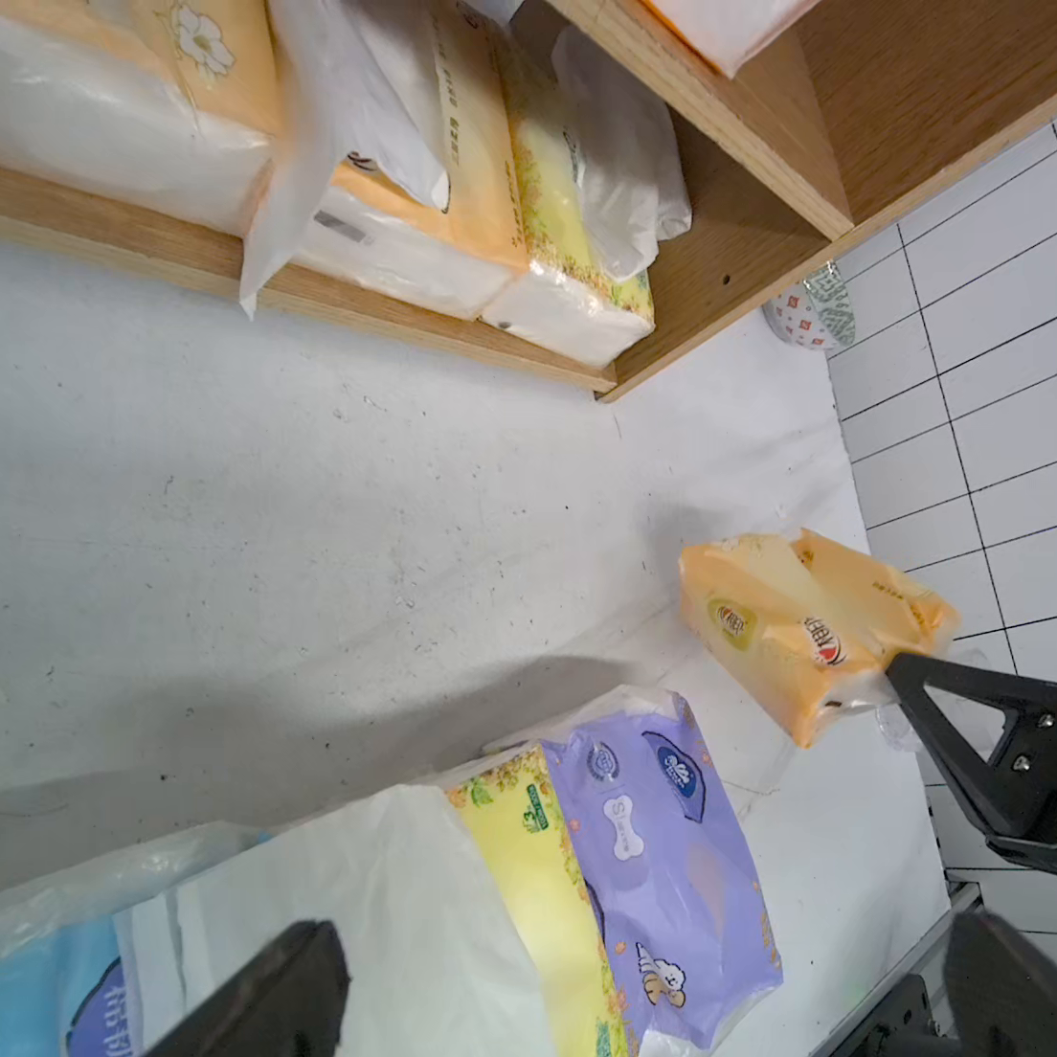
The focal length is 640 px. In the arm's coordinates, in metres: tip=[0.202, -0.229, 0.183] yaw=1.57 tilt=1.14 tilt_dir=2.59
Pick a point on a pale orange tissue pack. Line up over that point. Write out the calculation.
Pale orange tissue pack: pixel (802, 612)
Spot straight below the gripper: (208, 912)
Offset right in the image ≈ 0.190 m
Offset up in the image ≈ 0.116 m
Image right, in the arm's axes = (cos(yaw), sin(yaw)) = (cos(1.57), sin(1.57)) = (0.001, 1.000)
Image up, in the arm's axes = (-sin(yaw), cos(yaw)) = (-1.000, 0.001)
Move = offset right · image right + offset up · image up = 0.190 · (0.001, 1.000) + 0.116 · (-1.000, 0.001) = (-0.116, 0.190) m
Target = tip + move = (0.202, -0.229) + (-0.116, 0.190) = (0.086, -0.039) m
Distance to move = √((-0.116)² + 0.190²) = 0.223 m
Lined up already (within 0.02 m)? 0.223 ≥ 0.02, so no
